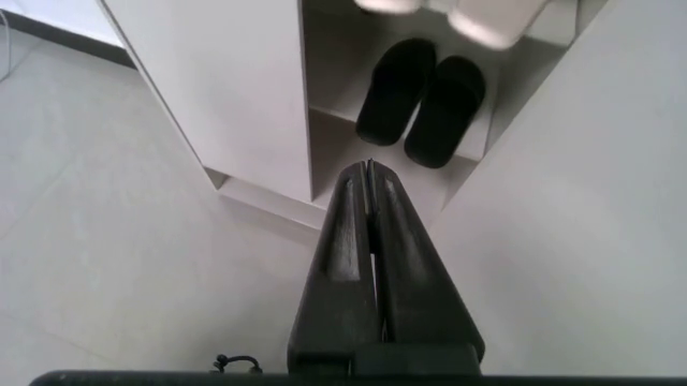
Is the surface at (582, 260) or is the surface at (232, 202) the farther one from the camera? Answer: surface at (232, 202)
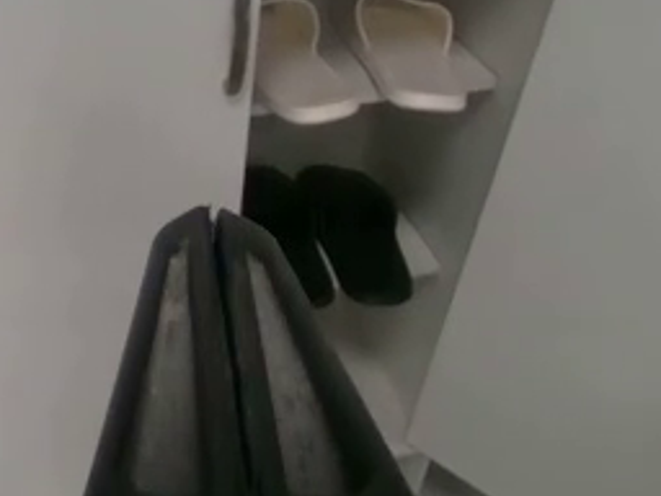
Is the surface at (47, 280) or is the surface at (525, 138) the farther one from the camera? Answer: surface at (525, 138)
